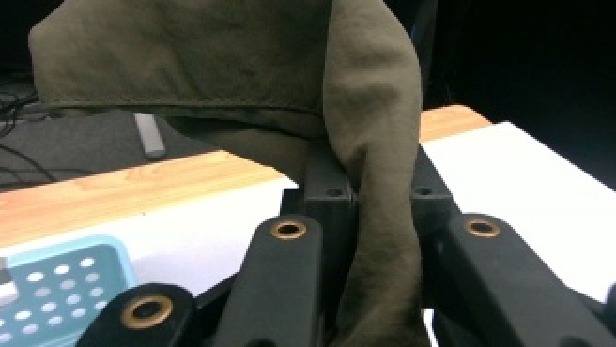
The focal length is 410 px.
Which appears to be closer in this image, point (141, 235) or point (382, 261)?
point (382, 261)

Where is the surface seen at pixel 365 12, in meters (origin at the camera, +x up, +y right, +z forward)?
(0.038, 0.014, 0.095)

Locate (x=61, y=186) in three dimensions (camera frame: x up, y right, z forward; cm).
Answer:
(-1.5, -26.8, 45.8)

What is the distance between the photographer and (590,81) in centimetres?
107.2

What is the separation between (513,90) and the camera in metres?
1.33

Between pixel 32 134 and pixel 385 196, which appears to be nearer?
pixel 385 196

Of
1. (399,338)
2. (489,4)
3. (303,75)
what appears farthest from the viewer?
(489,4)

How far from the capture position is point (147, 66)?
0.401 ft

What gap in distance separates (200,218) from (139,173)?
0.394ft

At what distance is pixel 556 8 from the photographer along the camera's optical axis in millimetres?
1156

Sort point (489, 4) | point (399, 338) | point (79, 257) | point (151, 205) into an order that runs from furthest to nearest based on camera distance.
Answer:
point (489, 4), point (151, 205), point (79, 257), point (399, 338)

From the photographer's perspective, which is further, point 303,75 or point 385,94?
point 303,75

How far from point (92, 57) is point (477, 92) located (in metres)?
1.55

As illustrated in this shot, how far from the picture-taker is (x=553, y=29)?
3.852 feet

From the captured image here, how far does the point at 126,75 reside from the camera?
0.403 ft

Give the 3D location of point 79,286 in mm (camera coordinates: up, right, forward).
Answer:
(-79, -159, 292)

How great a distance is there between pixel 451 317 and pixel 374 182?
3.0cm

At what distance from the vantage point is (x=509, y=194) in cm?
53.4

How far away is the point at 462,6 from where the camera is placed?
146.6 cm

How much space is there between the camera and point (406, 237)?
7.9 centimetres

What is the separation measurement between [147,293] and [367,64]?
0.215 feet

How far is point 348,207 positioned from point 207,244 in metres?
0.34

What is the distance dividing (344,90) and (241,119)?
0.152 ft
